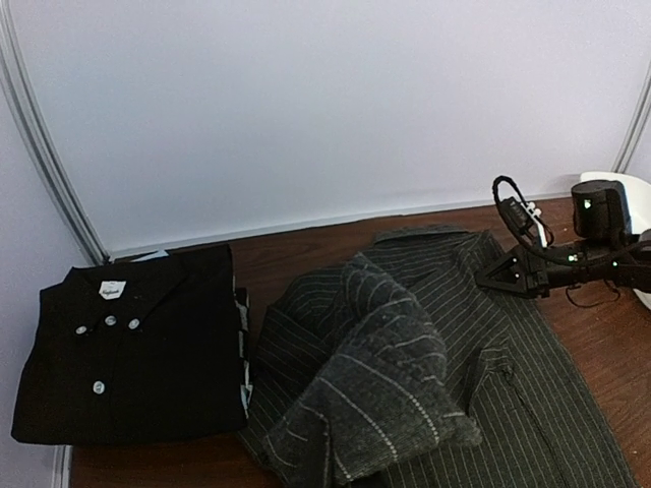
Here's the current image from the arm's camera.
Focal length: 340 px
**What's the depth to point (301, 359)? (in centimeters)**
around 36.9 cm

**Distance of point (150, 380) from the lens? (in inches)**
around 10.0 in

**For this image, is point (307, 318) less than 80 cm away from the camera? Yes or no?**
yes

